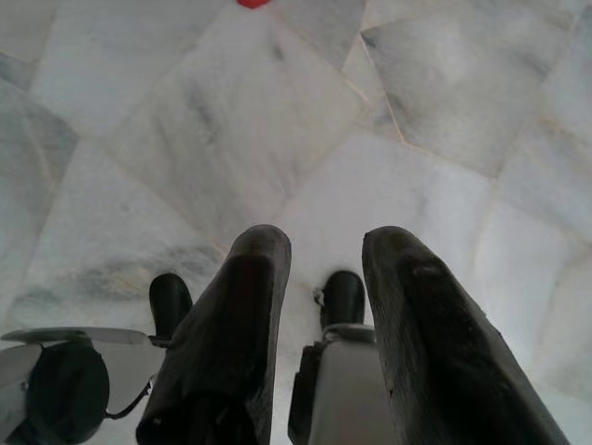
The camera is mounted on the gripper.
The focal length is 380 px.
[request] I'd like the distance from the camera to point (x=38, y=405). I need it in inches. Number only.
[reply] 11.5
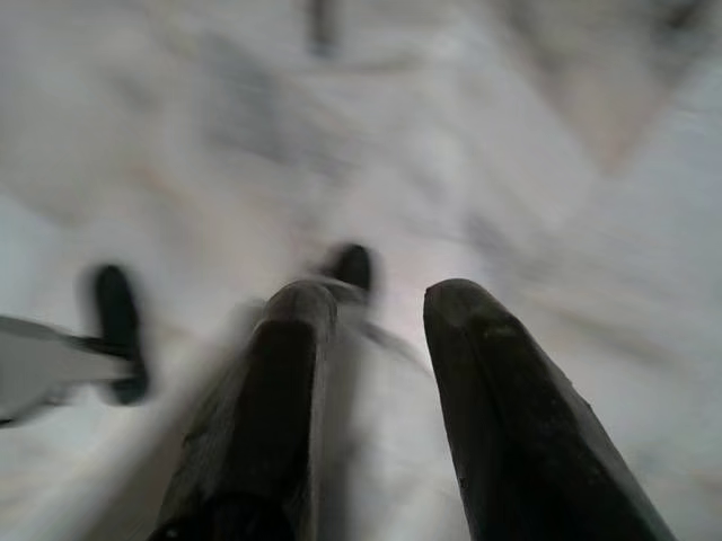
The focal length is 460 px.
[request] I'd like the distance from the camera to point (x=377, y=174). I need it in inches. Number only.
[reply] 24.1
